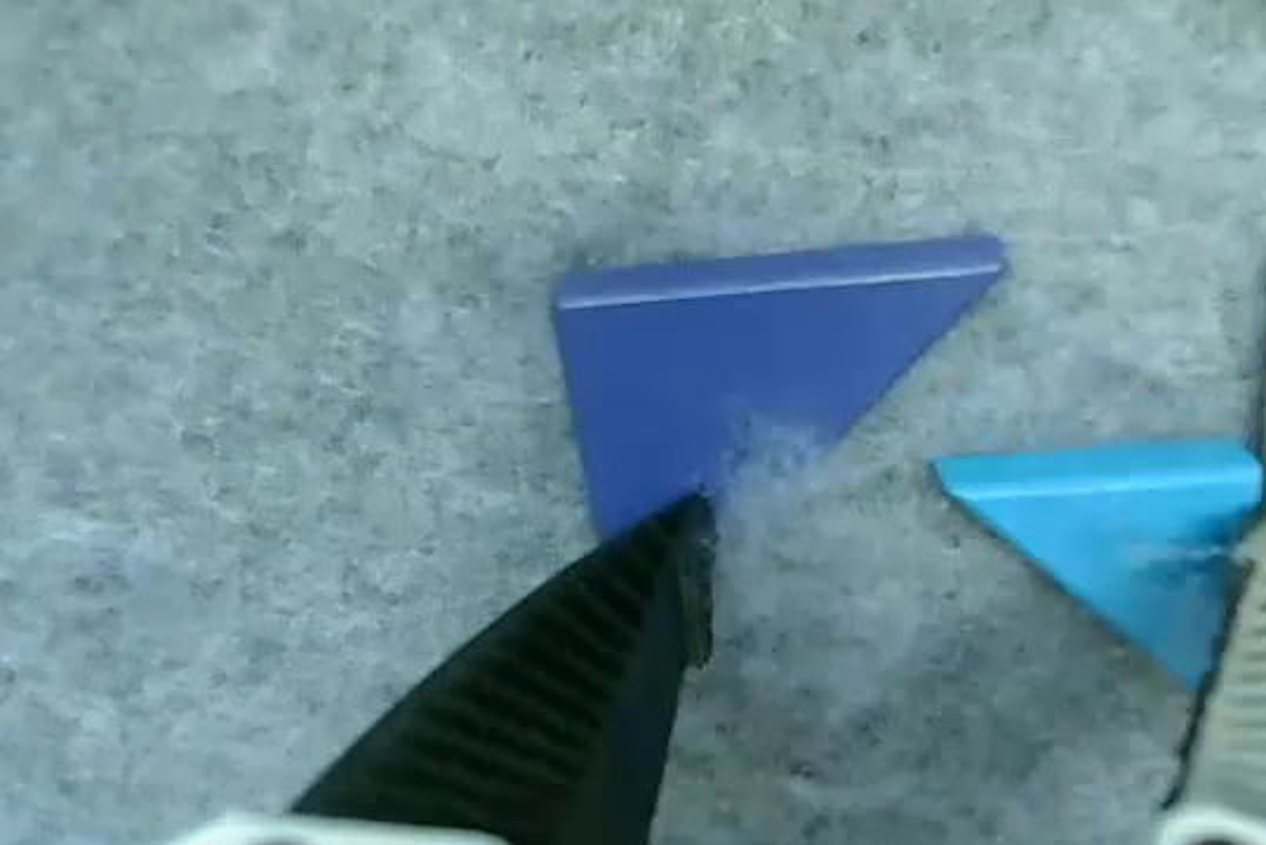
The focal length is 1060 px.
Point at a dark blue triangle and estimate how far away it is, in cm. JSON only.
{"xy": [728, 356], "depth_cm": 11.6}
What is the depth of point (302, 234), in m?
0.117
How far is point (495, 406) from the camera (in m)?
0.124
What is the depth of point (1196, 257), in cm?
11.5
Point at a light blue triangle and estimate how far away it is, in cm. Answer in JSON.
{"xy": [1118, 523], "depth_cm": 11.7}
